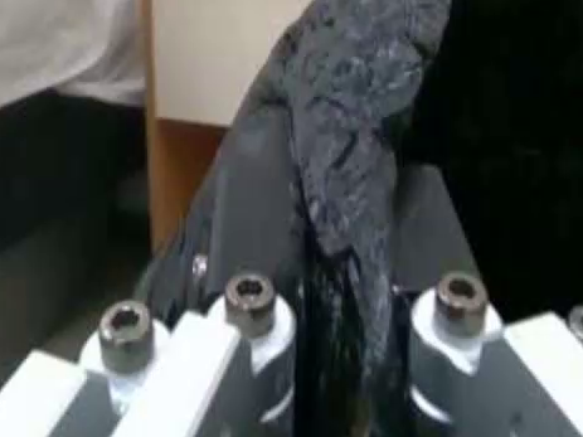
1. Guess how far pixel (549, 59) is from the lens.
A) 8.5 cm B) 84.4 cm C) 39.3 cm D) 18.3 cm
D
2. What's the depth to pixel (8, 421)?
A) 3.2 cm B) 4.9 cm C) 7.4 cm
C
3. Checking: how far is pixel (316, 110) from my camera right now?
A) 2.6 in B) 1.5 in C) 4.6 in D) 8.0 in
C
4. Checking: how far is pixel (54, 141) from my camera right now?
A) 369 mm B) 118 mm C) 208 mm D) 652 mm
D
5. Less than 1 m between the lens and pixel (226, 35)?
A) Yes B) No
A
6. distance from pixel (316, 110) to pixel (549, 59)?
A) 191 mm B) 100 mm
B
